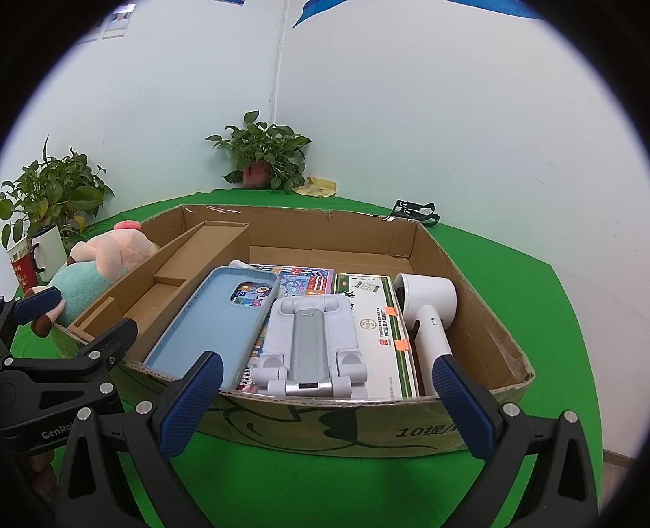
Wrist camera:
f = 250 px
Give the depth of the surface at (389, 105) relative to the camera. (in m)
roughly 0.730 m
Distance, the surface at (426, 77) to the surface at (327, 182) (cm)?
roughly 62.2 cm
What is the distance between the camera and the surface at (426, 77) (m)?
roughly 0.594 m
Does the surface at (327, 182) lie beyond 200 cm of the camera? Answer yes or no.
no
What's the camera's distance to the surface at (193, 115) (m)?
roughly 0.793 m
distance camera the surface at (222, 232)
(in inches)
roughly 12.6 in
